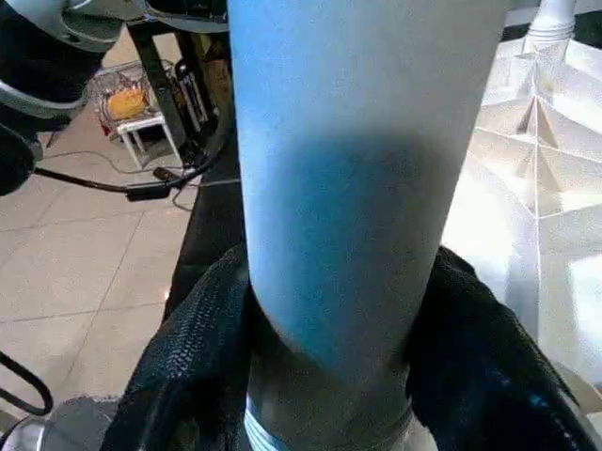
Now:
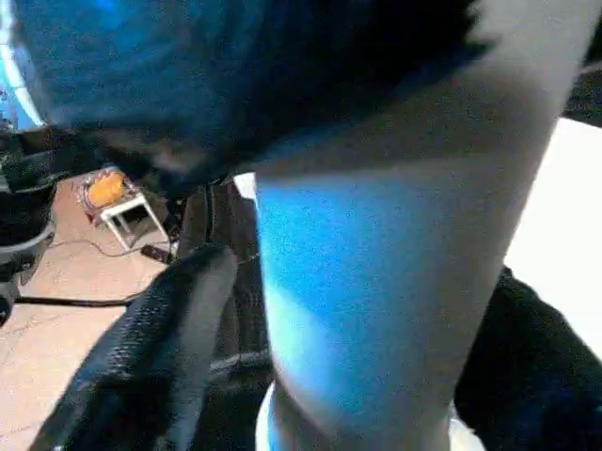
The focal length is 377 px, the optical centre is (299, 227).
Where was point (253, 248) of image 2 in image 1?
hidden
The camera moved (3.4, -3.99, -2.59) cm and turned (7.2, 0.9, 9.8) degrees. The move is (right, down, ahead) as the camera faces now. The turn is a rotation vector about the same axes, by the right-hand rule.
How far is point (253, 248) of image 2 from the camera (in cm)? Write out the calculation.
Same point in image 1: hidden, so can't triangulate
Depth ≈ 46.2 cm
